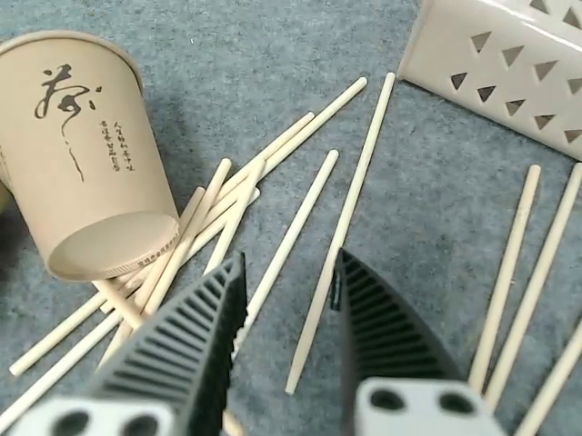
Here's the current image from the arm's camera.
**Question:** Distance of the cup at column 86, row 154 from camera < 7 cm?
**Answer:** no

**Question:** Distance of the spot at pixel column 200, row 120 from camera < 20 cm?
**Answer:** no

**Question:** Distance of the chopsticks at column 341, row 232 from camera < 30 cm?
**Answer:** yes

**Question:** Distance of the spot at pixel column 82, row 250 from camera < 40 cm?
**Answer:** yes

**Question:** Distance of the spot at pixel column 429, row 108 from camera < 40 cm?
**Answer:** yes

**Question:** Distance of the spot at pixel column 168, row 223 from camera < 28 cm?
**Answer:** yes

